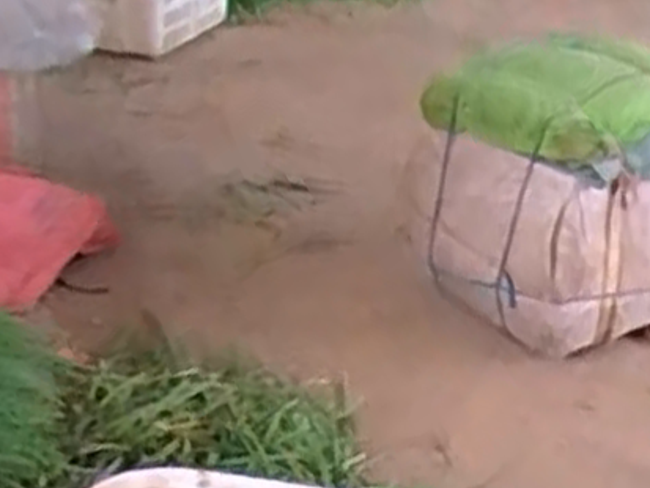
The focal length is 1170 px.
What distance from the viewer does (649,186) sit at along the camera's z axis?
5.302 feet

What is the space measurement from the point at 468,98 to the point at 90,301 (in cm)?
63.4

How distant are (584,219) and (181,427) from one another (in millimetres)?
598

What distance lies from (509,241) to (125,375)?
559 mm

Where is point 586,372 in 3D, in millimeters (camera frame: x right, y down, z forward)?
(359, 176, 1608)

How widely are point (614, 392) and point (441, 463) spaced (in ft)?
0.94

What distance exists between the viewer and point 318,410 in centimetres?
146.3

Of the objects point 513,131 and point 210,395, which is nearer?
point 210,395

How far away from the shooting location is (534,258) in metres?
1.62

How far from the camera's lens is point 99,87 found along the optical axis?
2595mm

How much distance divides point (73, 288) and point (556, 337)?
27.56 inches

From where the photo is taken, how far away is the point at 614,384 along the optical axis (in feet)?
5.23

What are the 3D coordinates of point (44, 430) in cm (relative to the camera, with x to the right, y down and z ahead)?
(-24.8, 16.5, 103.5)

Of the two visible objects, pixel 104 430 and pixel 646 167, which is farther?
pixel 646 167

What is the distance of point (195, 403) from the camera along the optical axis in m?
1.47

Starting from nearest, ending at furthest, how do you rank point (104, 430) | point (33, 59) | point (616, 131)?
point (104, 430), point (616, 131), point (33, 59)

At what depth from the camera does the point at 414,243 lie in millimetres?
1726

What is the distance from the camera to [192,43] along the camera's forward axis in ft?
9.57

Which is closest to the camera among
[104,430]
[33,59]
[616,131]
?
[104,430]

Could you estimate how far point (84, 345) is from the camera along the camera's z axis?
63.75 inches

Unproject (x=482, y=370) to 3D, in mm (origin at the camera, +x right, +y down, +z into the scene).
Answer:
(220, 177, 1638)

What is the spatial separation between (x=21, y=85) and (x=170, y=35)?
1.449 feet

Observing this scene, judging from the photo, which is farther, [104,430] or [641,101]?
[641,101]
